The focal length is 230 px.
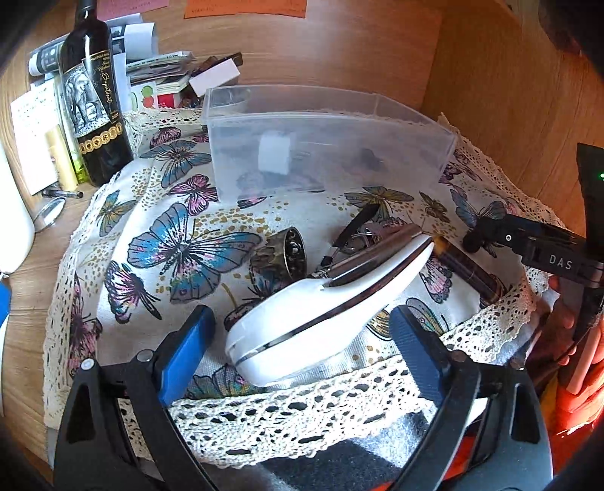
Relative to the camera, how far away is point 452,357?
63 mm

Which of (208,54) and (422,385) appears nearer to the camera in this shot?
(422,385)

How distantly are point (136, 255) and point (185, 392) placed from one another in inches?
3.85

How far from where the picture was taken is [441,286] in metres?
0.145

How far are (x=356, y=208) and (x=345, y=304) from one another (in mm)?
119

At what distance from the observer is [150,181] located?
0.194 metres

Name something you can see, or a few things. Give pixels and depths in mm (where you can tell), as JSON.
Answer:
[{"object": "white gadget", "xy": [321, 309], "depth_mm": 87}, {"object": "wooden desk", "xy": [22, 287]}, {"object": "clear box", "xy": [324, 147]}]

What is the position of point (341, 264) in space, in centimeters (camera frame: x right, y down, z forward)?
(2.3, 1.2, 13.1)

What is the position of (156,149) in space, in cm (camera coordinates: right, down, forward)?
(-17.5, -11.3, 22.1)

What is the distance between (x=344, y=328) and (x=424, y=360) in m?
0.036

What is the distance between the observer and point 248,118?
13.3cm

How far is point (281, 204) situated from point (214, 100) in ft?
0.635

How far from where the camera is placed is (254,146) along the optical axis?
0.500ft

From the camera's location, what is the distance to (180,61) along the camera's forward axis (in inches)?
7.77

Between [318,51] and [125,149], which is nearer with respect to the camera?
[125,149]

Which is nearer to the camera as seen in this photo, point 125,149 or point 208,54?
point 125,149

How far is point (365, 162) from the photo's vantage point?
0.644 feet

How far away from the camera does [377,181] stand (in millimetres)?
221
